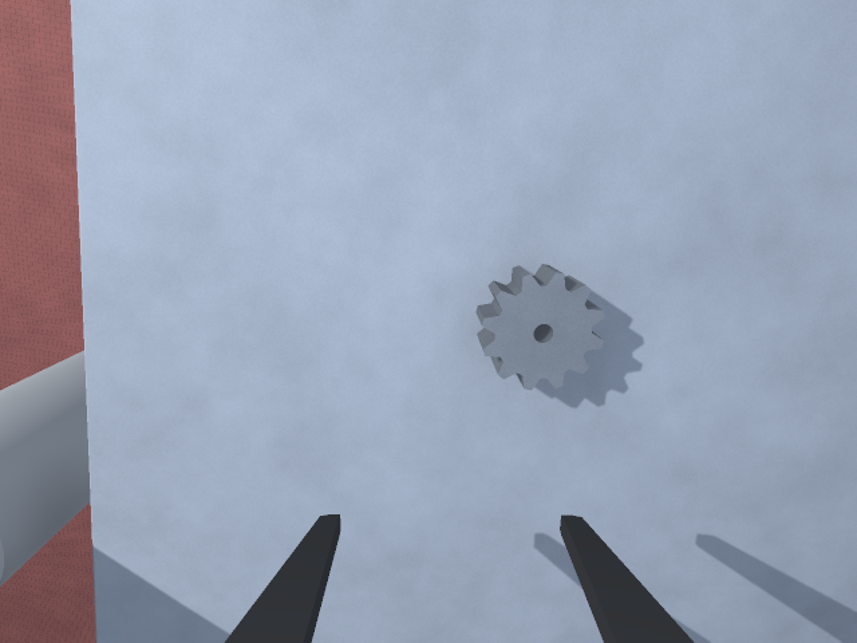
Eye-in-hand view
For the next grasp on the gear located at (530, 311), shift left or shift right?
Right

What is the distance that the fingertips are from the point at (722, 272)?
16.2 centimetres

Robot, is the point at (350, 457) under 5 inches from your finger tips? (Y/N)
Y

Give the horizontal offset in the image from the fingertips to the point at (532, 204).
Right 3.7 centimetres

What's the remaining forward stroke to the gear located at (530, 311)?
4.9 centimetres

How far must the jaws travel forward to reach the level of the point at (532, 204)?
7.0 centimetres

